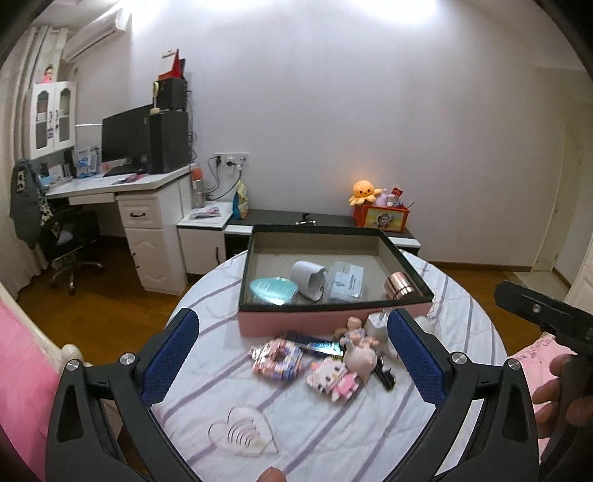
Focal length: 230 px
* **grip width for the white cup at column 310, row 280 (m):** 0.06
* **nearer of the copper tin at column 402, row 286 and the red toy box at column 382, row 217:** copper tin
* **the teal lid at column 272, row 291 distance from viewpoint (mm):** 314
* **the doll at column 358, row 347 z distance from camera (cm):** 24
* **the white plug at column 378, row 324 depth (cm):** 26
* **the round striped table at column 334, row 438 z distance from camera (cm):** 16
